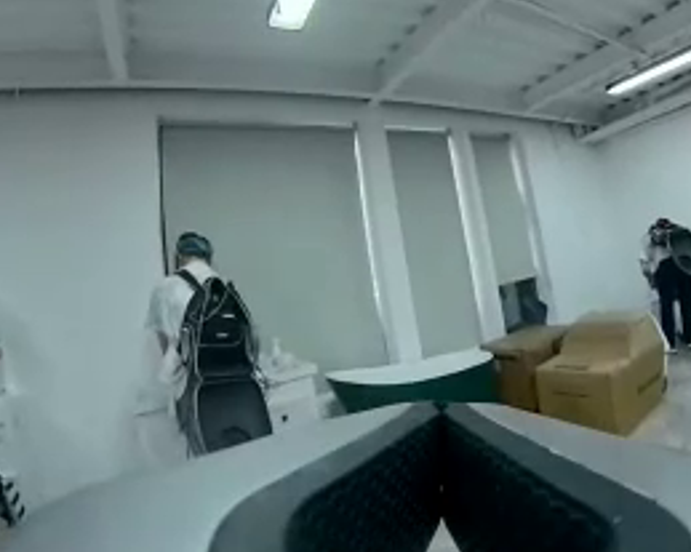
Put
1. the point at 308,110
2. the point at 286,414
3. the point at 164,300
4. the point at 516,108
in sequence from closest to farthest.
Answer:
the point at 164,300, the point at 286,414, the point at 308,110, the point at 516,108

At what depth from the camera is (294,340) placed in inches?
122.97

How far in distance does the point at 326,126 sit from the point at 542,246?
8.445 ft

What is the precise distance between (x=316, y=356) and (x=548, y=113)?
3.539 metres

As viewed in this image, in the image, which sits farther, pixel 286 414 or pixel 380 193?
pixel 380 193

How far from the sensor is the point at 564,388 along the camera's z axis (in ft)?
7.760

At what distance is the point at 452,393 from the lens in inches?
104.74

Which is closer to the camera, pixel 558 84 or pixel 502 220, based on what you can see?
pixel 558 84

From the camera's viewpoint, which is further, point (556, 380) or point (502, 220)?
point (502, 220)

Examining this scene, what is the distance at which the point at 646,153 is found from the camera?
152.14 inches

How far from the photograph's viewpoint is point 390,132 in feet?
11.573

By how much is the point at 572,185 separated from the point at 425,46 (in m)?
2.935

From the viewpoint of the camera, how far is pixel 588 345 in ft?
8.385

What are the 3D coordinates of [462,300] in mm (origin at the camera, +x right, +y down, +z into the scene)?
(1074, 243, 3661)

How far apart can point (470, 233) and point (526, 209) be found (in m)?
0.899

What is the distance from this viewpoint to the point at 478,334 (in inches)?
145.14

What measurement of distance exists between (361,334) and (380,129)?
1779 mm

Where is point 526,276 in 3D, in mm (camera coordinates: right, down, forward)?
(1903, 41, 4001)

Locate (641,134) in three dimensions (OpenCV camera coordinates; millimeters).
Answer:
(3602, -1677, 3869)

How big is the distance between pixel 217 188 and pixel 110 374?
1466mm

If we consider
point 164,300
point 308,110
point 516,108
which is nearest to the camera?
point 164,300

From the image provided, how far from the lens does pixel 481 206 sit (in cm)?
370.2

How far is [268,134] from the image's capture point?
124.24 inches
